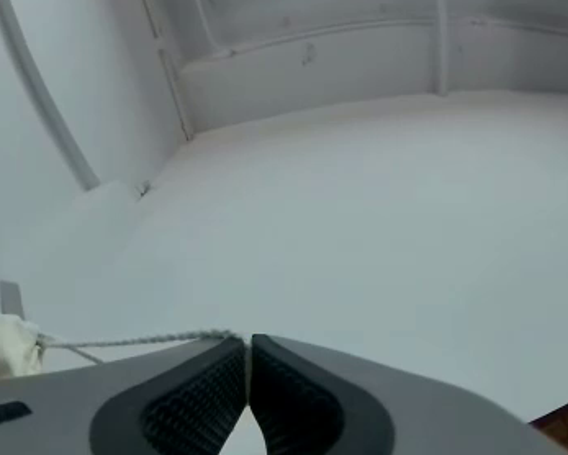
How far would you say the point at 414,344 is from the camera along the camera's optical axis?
0.424 m

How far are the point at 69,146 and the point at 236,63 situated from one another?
1121mm

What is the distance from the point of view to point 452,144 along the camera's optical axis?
914 millimetres

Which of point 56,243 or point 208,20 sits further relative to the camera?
point 208,20

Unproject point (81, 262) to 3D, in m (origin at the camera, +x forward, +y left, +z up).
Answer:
(0.637, 0.644, -0.121)

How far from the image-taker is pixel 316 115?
4.677 feet

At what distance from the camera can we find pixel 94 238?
694 mm

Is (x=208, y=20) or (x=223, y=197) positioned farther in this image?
(x=208, y=20)

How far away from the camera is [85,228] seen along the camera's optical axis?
665 millimetres

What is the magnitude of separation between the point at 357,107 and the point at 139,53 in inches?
52.09

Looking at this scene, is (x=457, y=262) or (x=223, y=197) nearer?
(x=457, y=262)

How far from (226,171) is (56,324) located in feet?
2.900

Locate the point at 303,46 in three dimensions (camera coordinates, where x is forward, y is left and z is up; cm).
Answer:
(129.0, -14.2, 108.6)

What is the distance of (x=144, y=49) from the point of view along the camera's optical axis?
3.585ft

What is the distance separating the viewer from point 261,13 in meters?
1.315

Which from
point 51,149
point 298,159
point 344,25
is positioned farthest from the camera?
point 344,25

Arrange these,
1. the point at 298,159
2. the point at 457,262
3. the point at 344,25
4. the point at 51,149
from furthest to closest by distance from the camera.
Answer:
1. the point at 344,25
2. the point at 298,159
3. the point at 51,149
4. the point at 457,262

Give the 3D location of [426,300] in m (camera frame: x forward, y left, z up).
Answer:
(0.484, -0.300, -0.153)

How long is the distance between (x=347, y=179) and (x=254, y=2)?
1.424 metres

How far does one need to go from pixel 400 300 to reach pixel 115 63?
146.0cm

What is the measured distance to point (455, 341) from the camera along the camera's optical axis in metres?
0.407

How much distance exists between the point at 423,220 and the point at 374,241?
16.3 centimetres

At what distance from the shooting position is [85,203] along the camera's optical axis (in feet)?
2.361
